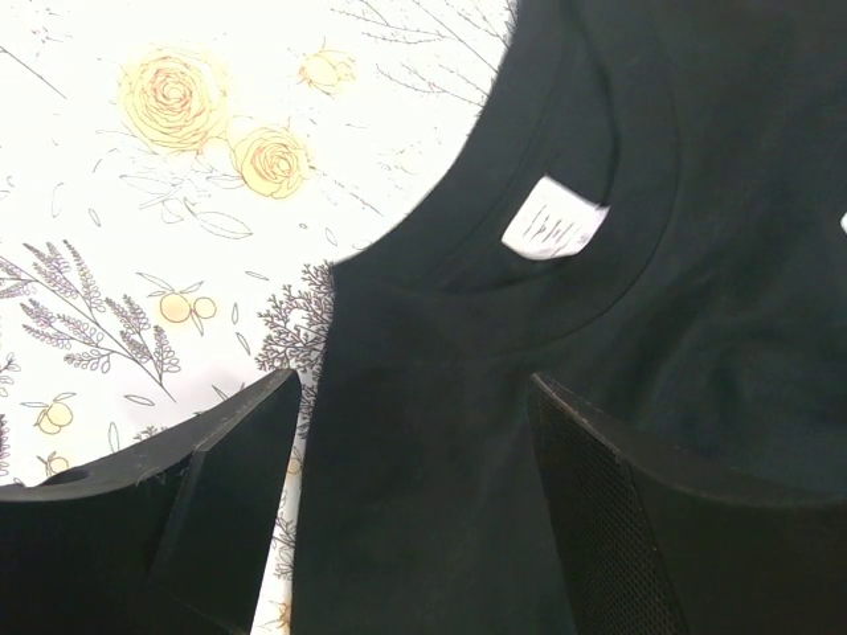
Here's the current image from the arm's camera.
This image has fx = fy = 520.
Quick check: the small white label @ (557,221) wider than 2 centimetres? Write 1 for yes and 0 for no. 1
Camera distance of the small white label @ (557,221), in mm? ~210 millimetres
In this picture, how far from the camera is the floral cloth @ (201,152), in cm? ~19.0 centimetres
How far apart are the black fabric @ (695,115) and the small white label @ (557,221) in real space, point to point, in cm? ~7.3 centimetres
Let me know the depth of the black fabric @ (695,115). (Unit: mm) ~212 millimetres
